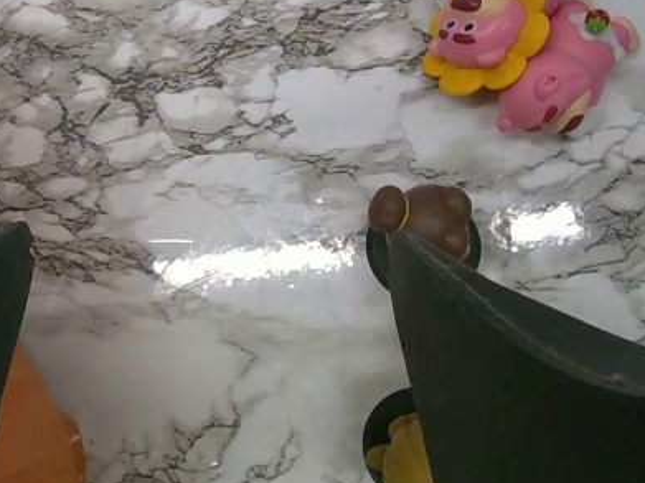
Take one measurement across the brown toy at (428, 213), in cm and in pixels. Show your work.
Actual size ≈ 3.4 cm
Edge pixels: (376, 194), (470, 228)
Size in pixels = √((470 − 376)² + (228 − 194)²) = 100 px
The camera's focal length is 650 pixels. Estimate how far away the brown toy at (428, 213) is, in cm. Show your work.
Distance from the camera = focal length × actual size ÷ size in pixels = 650 × 3.4 ÷ 100 = 22.1 cm
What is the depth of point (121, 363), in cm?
29.5
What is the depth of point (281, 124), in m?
0.30
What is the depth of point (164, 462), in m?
0.28
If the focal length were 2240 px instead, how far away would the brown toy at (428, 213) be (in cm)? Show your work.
Distance from the camera = focal length × actual size ÷ size in pixels = 2240 × 3.4 ÷ 100 = 76.2 cm
